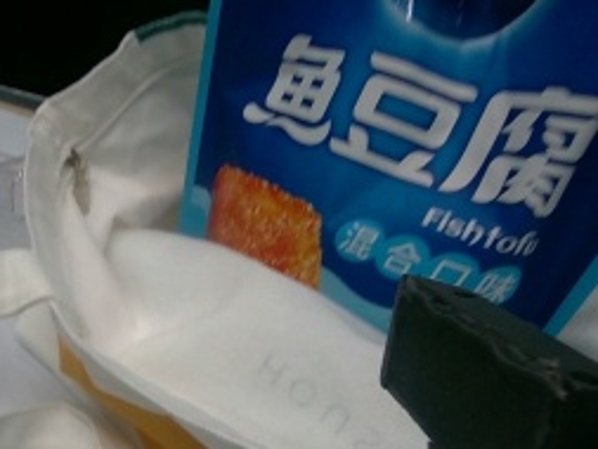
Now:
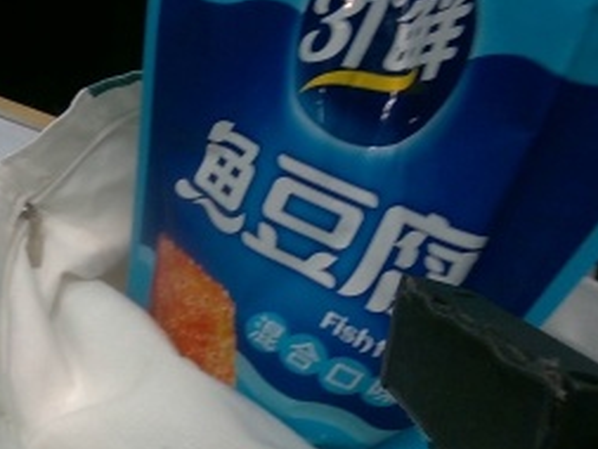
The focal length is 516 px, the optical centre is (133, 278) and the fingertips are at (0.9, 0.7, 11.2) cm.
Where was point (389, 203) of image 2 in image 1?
[492, 92]
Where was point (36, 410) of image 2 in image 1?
[107, 342]
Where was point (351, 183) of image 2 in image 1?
[447, 77]
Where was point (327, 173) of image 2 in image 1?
[422, 68]
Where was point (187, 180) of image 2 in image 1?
[257, 104]
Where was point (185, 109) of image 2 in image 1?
[256, 30]
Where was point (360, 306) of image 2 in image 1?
[465, 199]
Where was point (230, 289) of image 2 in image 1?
[315, 202]
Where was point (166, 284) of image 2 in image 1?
[232, 216]
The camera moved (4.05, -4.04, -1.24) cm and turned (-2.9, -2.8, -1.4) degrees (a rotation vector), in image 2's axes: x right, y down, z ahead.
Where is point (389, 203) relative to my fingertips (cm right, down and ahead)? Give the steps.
In image 1: (492, 92)
Lens distortion: small
Without the rotation = (492, 92) rotated by (2.9, 2.8, 1.4) degrees = (544, 64)
Shift in x = 544 − 389 = 155 px
Pixels from centre = 544 − 133 = 411 px
Depth = (focal length × move right − pixels from centre × move ahead) / shift = (516 × 4.05 − 411 × (-1.24)) / 155 = (2089.8 − (-509.64)) / 155 = 2599.44 / 155 = 16.8 cm
Right of the camera = (x − centre x) × depth / focal length = (389 − 133) × 16.8 / 516 = 8.3 cm
Down from the camera = (y − centre y) × depth / focal length = (203 − 278) × 16.8 / 516 = -2.4 cm
Offset = (right, down, depth) − fingertips = (8.3, -2.4, 16.8) − (0.9, 0.7, 11.2) = (7.4, -3.1, 5.6) cm
Between the fingers? no
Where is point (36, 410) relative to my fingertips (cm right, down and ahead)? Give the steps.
In image 1: (107, 342)
Lens distortion: small
Without the rotation = (107, 342) rotated by (2.9, 2.8, 1.4) degrees = (131, 315)
Shift in x = 131 − 36 = 95 px
Pixels from centre = 131 − 133 = -2 px
Depth = (focal length × move right − pixels from centre × move ahead) / shift = (516 × 4.05 − (-2) × (-1.24)) / 95 = (2089.8 − 2.48) / 95 = 2087.32 / 95 = 22.0 cm
Right of the camera = (x − centre x) × depth / focal length = (36 − 133) × 22.0 / 516 = -4.1 cm
Down from the camera = (y − centre y) × depth / focal length = (410 − 278) × 22.0 / 516 = 5.6 cm
Offset = (right, down, depth) − fingertips = (-4.1, 5.6, 22.0) − (0.9, 0.7, 11.2) = (-5.0, 4.9, 10.8) cm
Between the fingers? no
